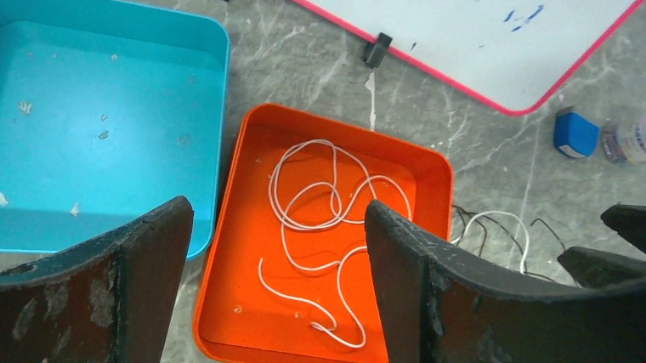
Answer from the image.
Question: If this photo were printed on thin paper and viewed from the front, which side would the small blue block seen at (575, 131) be on, left or right?
Answer: right

Question: To slide the small blue block seen at (575, 131) away from the centre of the photo, which side of it should I push, left or right?
Answer: left

